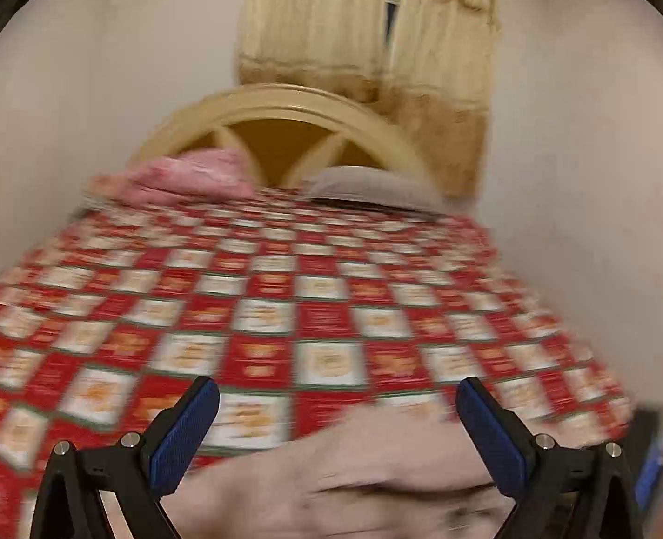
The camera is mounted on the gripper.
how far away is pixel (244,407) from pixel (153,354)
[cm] 14 centimetres
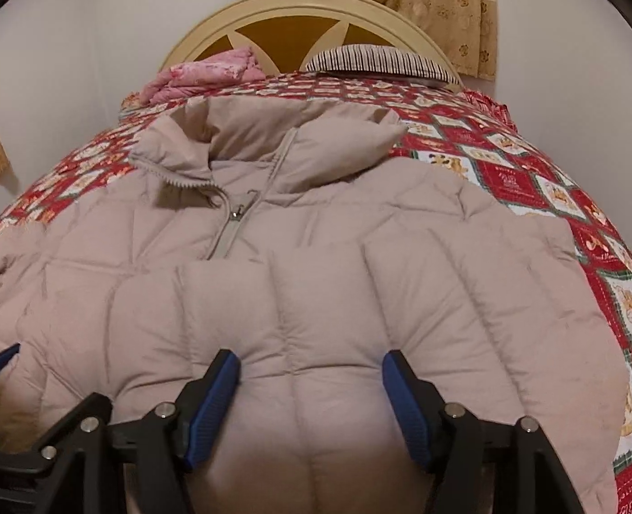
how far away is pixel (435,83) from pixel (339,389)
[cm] 126 centimetres
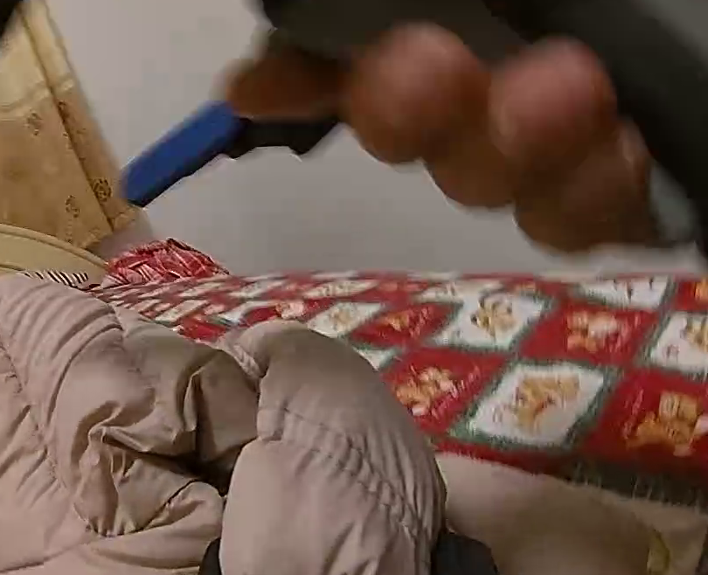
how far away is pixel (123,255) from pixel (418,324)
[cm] 147 centimetres
